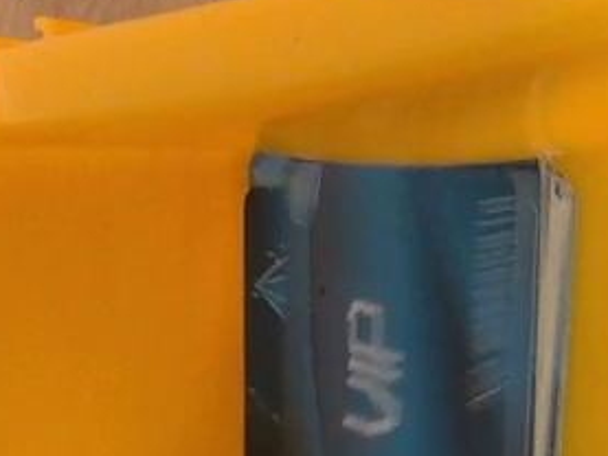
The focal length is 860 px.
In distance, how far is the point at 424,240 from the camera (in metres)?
0.133

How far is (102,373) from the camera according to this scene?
141 mm

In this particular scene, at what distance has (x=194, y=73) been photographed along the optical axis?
8.0 cm

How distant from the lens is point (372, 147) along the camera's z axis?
5.40 inches

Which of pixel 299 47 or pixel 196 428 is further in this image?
pixel 196 428

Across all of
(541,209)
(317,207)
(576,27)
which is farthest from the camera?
(317,207)

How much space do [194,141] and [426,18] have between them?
79mm

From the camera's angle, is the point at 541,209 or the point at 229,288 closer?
the point at 541,209

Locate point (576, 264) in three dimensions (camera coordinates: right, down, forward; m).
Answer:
(0.042, 0.006, 0.136)

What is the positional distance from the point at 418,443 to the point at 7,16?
154 mm

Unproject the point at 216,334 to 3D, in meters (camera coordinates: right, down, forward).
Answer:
(-0.016, 0.020, 0.158)

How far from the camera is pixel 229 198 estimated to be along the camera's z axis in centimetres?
15.7

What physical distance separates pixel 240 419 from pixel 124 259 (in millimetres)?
42

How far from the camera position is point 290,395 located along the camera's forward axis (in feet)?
0.496

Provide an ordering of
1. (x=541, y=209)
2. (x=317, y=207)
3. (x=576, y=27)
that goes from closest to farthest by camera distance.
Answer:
(x=576, y=27), (x=541, y=209), (x=317, y=207)

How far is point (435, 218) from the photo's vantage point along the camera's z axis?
0.132 m

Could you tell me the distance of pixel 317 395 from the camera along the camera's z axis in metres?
0.147

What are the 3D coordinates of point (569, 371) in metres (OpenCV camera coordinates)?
(0.042, 0.023, 0.138)

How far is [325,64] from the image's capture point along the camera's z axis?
0.236 ft

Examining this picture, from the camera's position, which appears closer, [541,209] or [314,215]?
[541,209]

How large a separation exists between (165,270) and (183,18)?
7.4cm

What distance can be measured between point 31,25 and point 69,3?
15 mm
